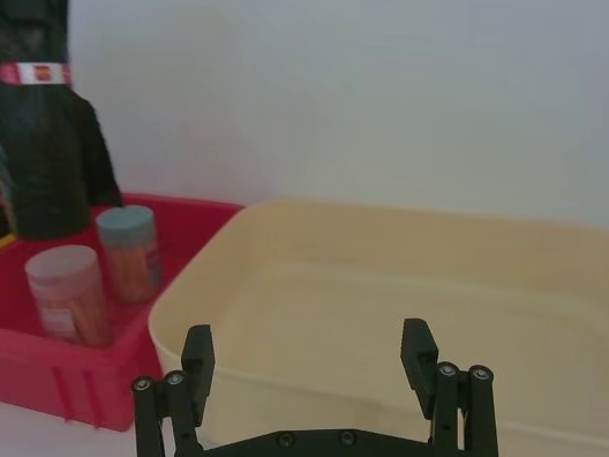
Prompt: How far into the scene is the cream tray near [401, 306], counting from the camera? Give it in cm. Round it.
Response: roughly 43 centimeters

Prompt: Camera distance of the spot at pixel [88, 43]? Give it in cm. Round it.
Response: roughly 45 centimeters

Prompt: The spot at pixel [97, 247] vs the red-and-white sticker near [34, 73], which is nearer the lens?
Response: the red-and-white sticker near [34, 73]

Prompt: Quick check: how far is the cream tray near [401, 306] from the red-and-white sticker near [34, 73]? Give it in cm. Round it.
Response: roughly 34 centimeters

